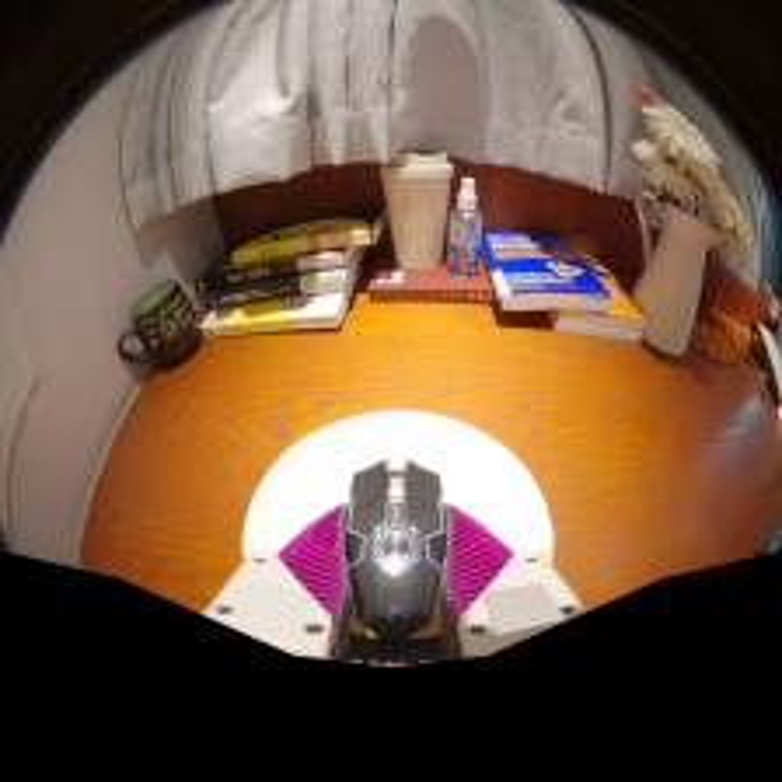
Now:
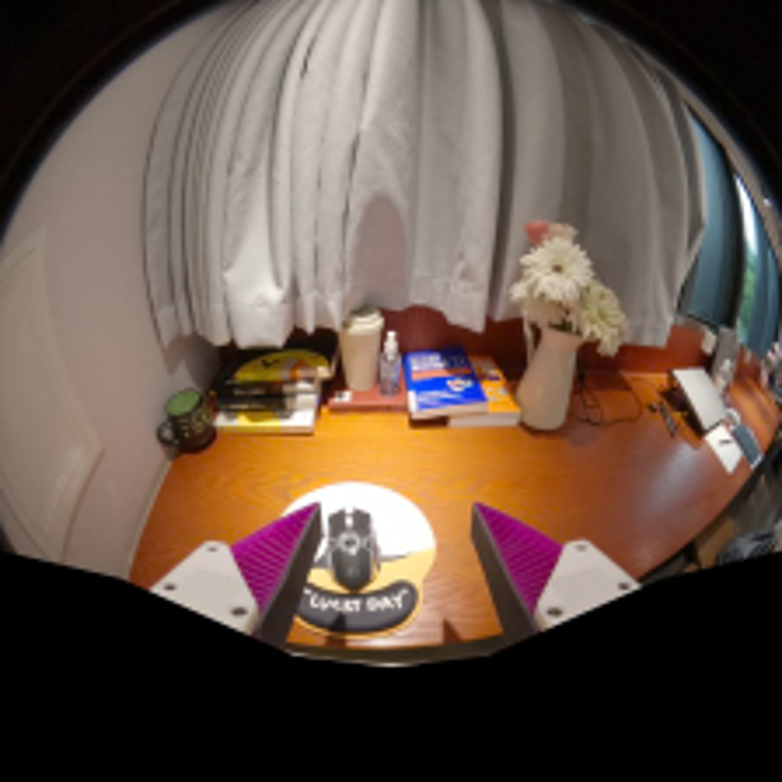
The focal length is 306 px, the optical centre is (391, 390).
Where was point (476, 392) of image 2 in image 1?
[591, 282]
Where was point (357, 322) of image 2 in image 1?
[414, 161]
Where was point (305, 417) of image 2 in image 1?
[329, 303]
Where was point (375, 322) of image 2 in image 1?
[442, 164]
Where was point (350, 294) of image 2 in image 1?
[402, 119]
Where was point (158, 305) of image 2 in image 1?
[131, 182]
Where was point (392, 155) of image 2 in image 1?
out of view
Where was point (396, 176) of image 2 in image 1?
out of view
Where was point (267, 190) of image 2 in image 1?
[277, 22]
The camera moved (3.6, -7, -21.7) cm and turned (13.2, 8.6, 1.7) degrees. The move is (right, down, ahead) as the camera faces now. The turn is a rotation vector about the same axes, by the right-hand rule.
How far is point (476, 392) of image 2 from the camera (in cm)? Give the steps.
In image 1: (591, 282)
Lens distortion: too large to triangulate
Depth ~ 58.2 cm
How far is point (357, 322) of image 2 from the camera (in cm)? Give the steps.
In image 1: (414, 161)
Lens distortion: too large to triangulate
Depth ~ 54.9 cm
